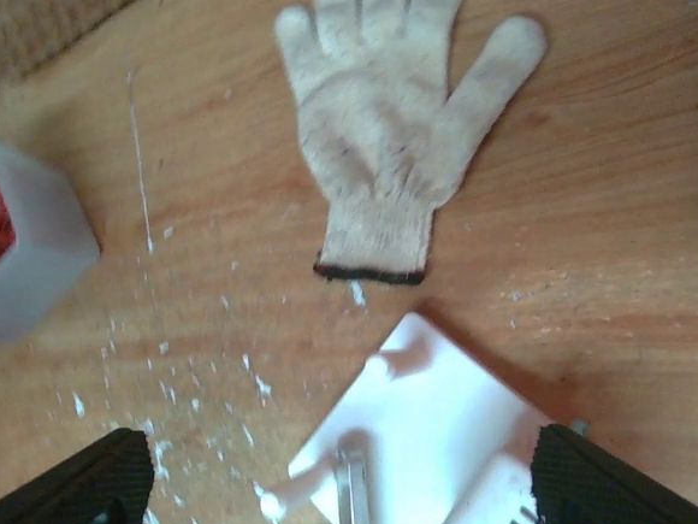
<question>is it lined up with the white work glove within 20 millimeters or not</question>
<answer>No.</answer>
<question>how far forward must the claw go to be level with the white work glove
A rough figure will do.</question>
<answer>208 millimeters.</answer>
